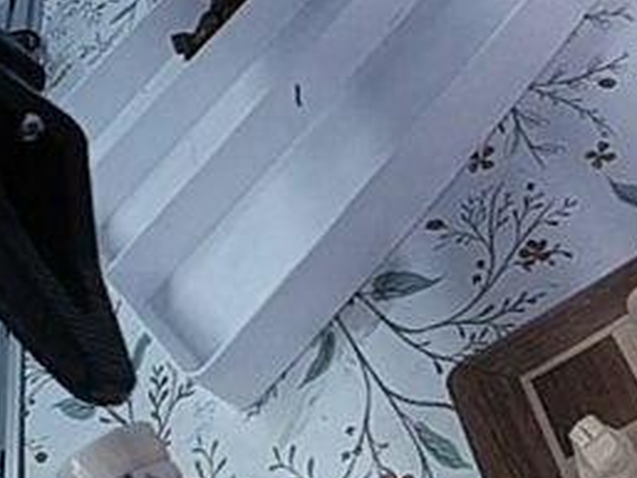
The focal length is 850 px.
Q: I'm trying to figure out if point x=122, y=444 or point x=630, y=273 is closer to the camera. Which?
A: point x=122, y=444
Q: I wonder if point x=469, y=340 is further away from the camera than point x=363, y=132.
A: No
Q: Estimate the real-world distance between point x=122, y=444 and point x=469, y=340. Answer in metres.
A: 0.237
